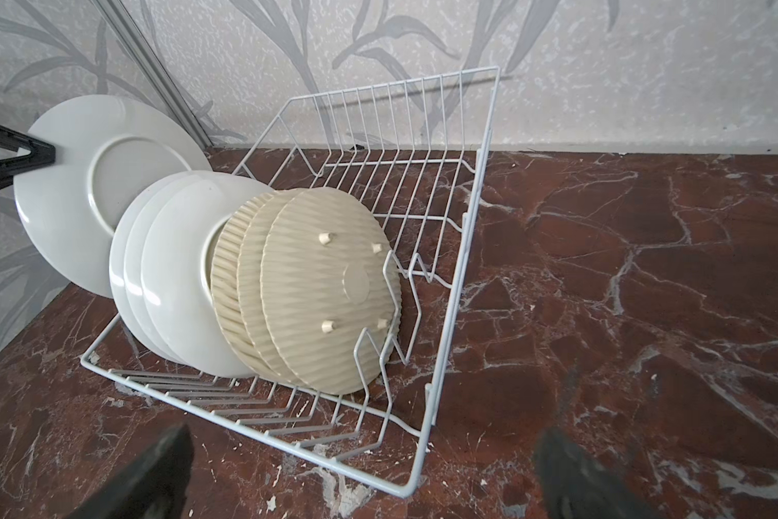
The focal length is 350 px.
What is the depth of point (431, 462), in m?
0.29
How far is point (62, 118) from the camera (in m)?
0.31
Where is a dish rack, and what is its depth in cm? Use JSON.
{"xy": [383, 141], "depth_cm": 65.7}
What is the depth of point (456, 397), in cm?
31.9
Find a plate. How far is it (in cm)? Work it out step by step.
Location: (122, 145)
Opposite edges: (40, 253), (151, 107)
Span in pixels = √((151 − 40)² + (253 − 107)²) = 183 px
Actual span ≈ 16.9 cm
Distance from the camera = focal length × actual span / span in pixels = 350 × 16.9 / 183 = 32.3 cm
